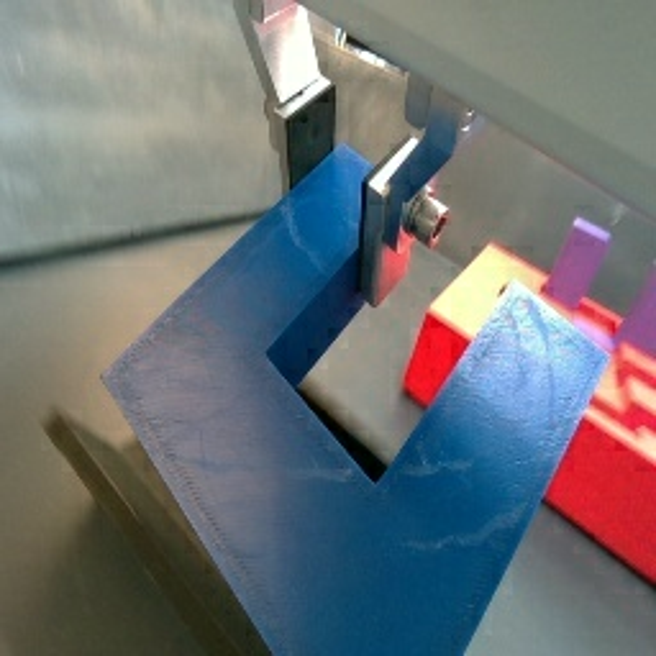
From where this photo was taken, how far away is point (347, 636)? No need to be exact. About 12 centimeters
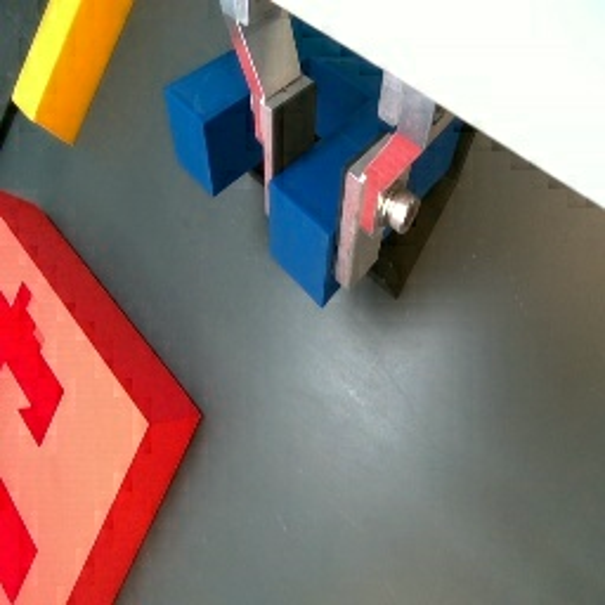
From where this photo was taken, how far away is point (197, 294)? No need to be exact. About 26 centimeters
